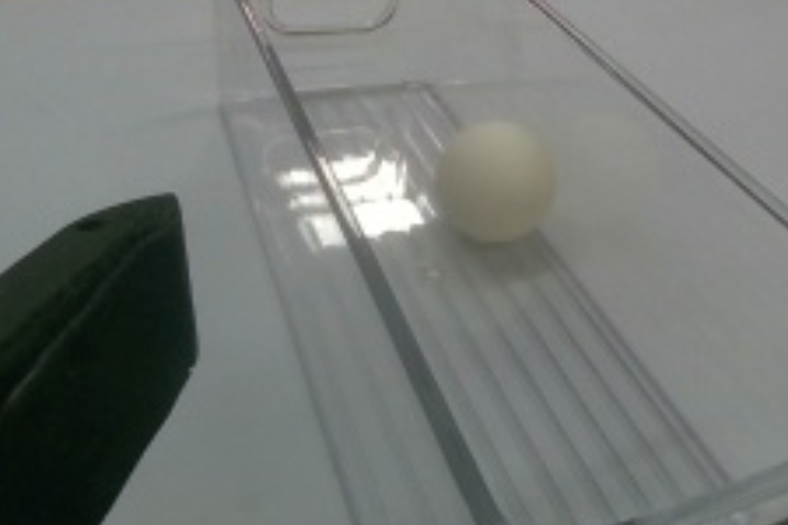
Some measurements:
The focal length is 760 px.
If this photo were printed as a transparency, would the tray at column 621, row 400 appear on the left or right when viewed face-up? right
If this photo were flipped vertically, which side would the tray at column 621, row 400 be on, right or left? right
